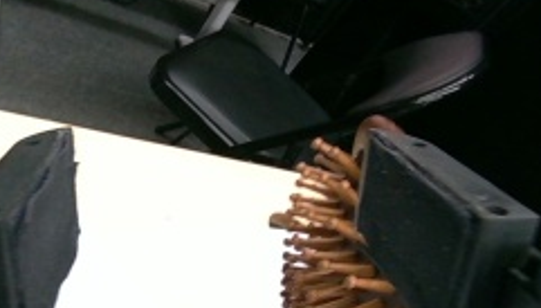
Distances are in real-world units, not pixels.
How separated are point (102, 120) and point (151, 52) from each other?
0.489 m

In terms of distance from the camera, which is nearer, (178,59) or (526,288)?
(526,288)

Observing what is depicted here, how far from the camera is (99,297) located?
0.280 m

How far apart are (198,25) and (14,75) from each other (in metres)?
0.998

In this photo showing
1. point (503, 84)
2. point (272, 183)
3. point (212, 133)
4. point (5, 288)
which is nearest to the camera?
point (5, 288)

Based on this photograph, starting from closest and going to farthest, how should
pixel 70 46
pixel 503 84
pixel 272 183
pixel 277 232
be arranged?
pixel 277 232, pixel 272 183, pixel 503 84, pixel 70 46

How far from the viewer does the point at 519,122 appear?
1.289m

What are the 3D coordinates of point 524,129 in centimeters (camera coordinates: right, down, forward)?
(59.6, -5.8, 128.0)

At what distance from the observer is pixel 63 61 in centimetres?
148.4

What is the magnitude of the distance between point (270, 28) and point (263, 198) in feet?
6.425

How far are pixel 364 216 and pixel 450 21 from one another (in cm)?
128.5

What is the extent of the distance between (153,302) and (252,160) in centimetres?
58.0

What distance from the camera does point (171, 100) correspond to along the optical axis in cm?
93.3

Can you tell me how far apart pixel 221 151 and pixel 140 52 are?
1.007m

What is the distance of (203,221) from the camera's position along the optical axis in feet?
1.246

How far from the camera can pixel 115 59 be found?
5.414ft

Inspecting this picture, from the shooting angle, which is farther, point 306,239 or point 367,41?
point 367,41

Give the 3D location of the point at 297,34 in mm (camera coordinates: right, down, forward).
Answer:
(107, -515, 2170)

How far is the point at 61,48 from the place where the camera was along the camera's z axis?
151.3 cm

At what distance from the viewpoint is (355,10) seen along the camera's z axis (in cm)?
141.0

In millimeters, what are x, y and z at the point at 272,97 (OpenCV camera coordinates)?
(0, -123, 1093)

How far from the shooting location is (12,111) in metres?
1.228

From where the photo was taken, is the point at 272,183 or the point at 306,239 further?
the point at 272,183
